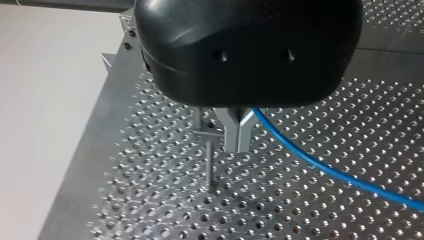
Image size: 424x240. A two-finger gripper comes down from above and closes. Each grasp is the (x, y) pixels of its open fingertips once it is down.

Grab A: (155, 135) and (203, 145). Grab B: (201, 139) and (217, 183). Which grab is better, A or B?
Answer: B

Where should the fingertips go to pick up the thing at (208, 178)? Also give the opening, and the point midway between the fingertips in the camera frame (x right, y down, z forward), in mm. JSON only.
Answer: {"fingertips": [[196, 161], [224, 161]], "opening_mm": 29, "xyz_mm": [-5, 33, 313]}

